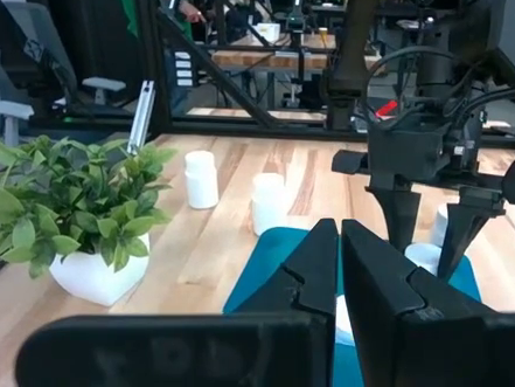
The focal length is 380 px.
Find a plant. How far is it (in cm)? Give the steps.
Pixel: (75, 201)
Opposite edges: (63, 258), (70, 140)
Size in the image = √((70 − 63)² + (258 − 140)²) = 118 px
Real size ≈ 9.5 cm
Distance from the camera = focal length × real size ÷ size in the image = 380 × 9.5 ÷ 118 = 30.6 cm
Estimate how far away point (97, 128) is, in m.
0.781
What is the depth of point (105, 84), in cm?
226.0
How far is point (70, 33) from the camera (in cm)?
280.9
